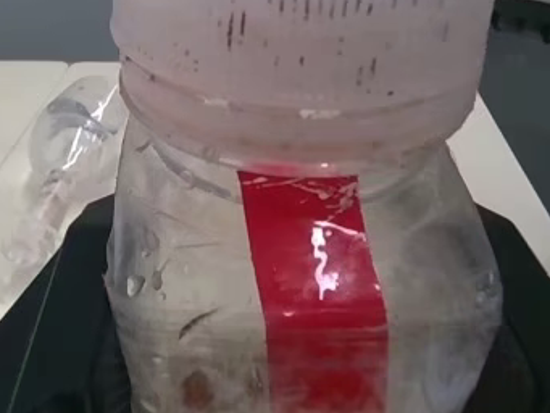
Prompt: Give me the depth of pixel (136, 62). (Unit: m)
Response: 0.06 m.

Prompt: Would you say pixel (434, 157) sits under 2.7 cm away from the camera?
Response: No.

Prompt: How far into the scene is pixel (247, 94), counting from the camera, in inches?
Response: 2 in.

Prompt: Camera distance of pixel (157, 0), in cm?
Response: 6 cm.

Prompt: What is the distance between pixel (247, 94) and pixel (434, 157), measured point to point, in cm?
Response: 2 cm.

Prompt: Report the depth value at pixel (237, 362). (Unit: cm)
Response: 6 cm.

